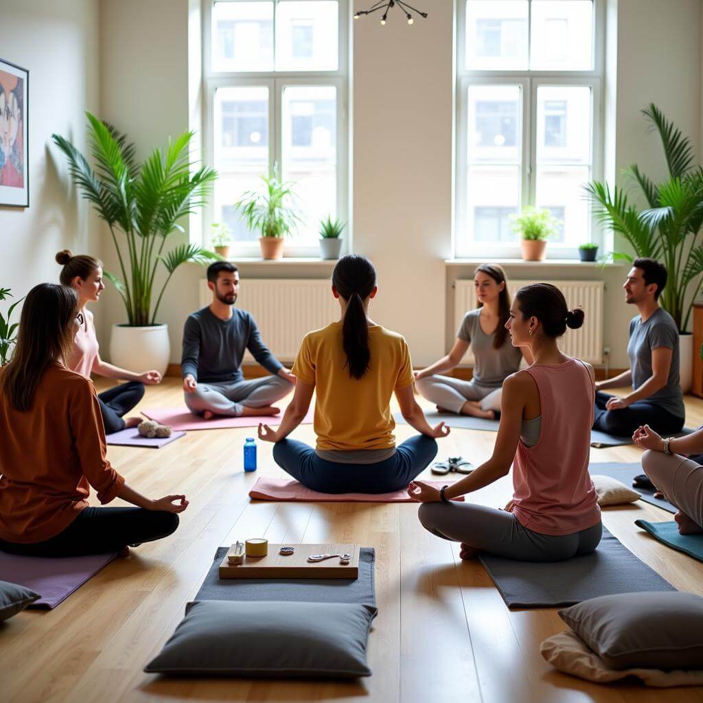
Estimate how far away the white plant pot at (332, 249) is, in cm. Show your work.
Edge pixels: (319, 244), (342, 244)
Actual span ≈ 18.4 cm
Apparent span = 342 − 319 = 23 px
Focal length ≈ 890 px
Distance = focal length × actual span ÷ apparent span = 890 × 18.4 ÷ 23 = 712.0 cm
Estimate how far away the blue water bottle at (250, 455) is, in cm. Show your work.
Edge pixels: (250, 437), (250, 472)
Actual span ≈ 16.4 cm
Apparent span = 472 − 437 = 35 px
Distance = focal length × actual span ÷ apparent span = 890 × 16.4 ÷ 35 = 417.0 cm
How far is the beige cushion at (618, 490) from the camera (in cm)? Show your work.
Edge pixels: (597, 495), (640, 495)
Actual span ≈ 17.4 cm
Apparent span = 640 − 597 = 43 px
Distance = focal length × actual span ÷ apparent span = 890 × 17.4 ÷ 43 = 360.1 cm
